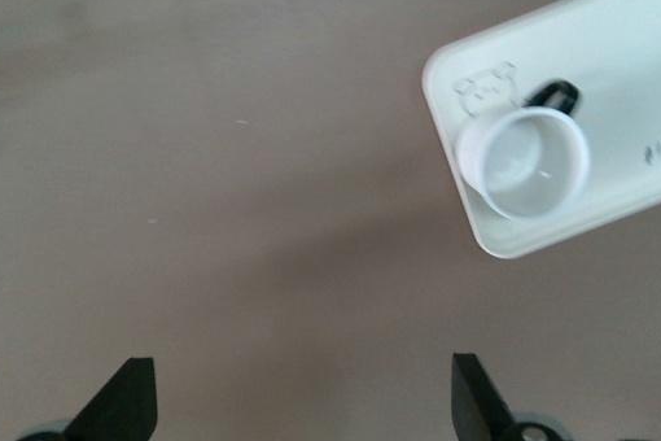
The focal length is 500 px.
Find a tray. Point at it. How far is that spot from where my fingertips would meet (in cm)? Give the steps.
Where the fingertips would meet: pixel (307, 366), depth ≈ 16.4 cm
Tray: pixel (659, 55), depth ≈ 48.3 cm
Ahead = object depth - fingertip depth = 48.3 - 16.4 = 31.9 cm
Right of the fingertips ≈ 32.2 cm
Down from the fingertips ≈ -18.0 cm
Distance = √(ahead² + right² + down²) = √(31.9² + 32.2² + (-18.0)²) = 48.8 cm
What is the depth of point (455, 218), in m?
0.505
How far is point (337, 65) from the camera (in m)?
0.470
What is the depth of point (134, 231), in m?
0.489
